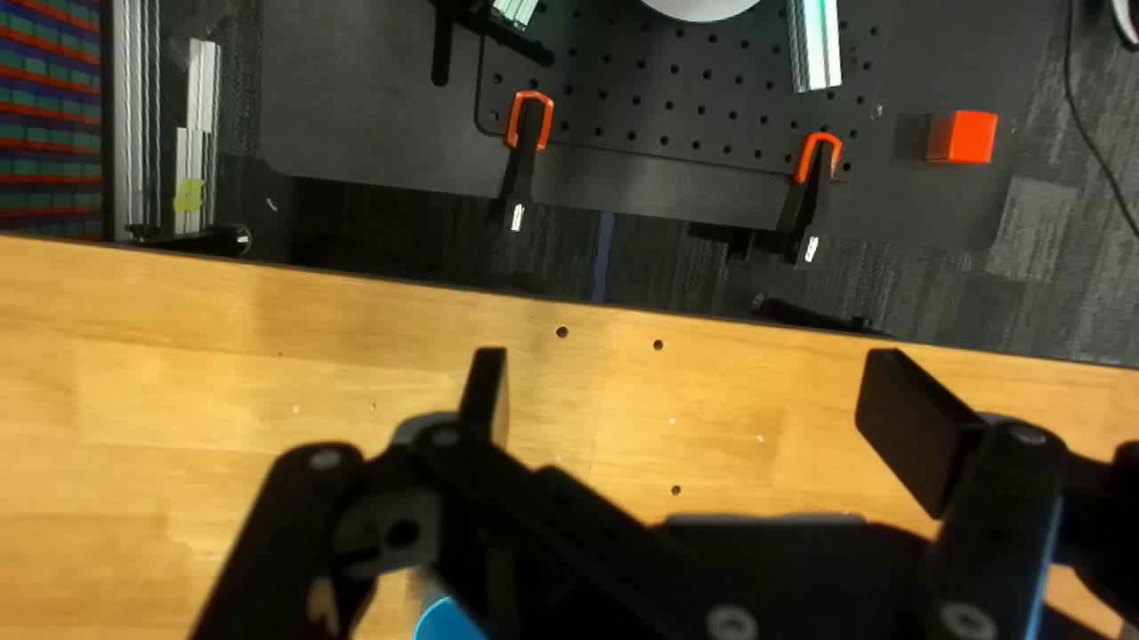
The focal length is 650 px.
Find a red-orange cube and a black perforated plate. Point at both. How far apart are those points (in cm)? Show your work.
Red-orange cube: at (963, 132), depth ≈ 52.2 cm
Black perforated plate: at (666, 87), depth ≈ 49.5 cm
Gap in the image plane ≈ 24.3 cm
Depth gap = 52.2 − 49.5 = 2.7 cm
Straight-line distance = √(gap in the image plane² + depth gap²) = √(24.3² + 2.7²) = 24.4 cm
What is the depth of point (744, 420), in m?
0.57
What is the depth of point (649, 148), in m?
0.50
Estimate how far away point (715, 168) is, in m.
0.52
